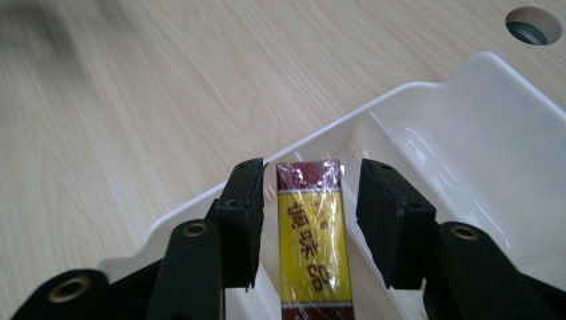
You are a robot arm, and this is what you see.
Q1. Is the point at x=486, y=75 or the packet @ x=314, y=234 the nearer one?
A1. packet @ x=314, y=234

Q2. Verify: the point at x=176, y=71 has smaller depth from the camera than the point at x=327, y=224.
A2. no

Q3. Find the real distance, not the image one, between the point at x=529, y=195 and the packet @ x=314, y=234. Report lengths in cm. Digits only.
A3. 17.0

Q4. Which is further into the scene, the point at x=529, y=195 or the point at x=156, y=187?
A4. point at x=156, y=187

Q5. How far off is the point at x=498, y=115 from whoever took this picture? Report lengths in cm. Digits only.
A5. 16.9

